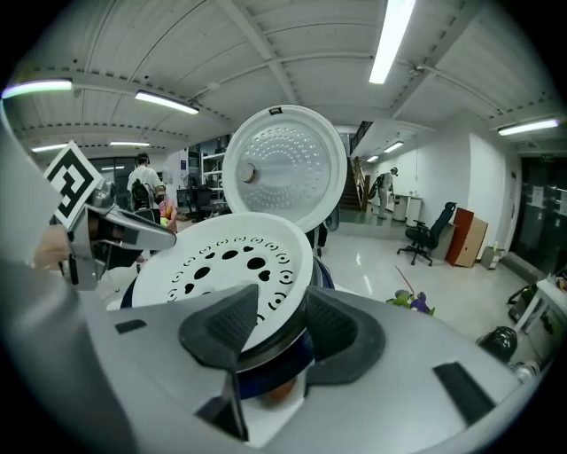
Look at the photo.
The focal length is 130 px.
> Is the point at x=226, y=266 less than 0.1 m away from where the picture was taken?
nope
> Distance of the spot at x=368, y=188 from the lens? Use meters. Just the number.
3.83
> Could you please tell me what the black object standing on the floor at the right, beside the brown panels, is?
An office chair
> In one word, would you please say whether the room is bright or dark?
Bright
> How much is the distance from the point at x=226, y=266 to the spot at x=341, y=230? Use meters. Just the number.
3.17
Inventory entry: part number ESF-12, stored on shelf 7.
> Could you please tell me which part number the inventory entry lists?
The part number listed is ESF-12.
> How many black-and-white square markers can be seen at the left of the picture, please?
One
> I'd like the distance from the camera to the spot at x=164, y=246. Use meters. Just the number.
0.15
